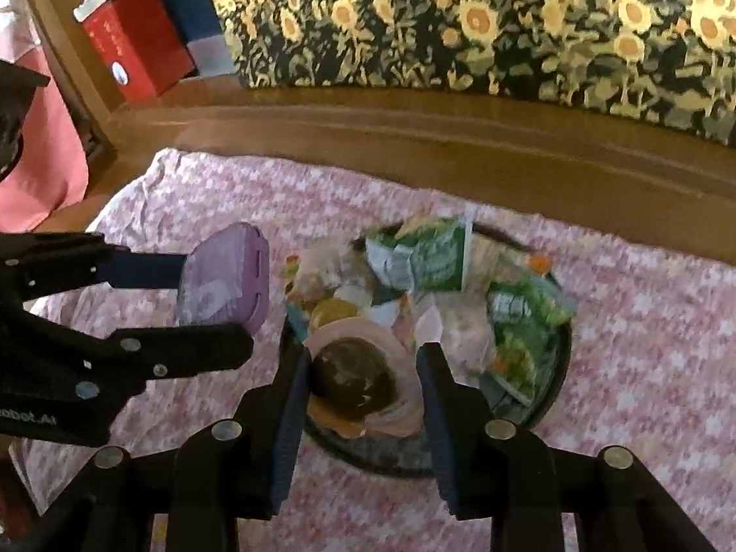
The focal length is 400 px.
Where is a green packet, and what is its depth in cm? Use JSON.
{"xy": [428, 253], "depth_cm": 20.8}
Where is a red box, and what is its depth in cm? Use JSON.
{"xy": [128, 28], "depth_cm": 45.7}
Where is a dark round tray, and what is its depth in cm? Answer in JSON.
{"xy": [384, 456], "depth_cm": 19.2}
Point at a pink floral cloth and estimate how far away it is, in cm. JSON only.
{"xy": [681, 338], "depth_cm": 18.0}
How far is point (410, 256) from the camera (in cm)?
21.2
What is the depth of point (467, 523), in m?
0.160
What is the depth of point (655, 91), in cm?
18.6
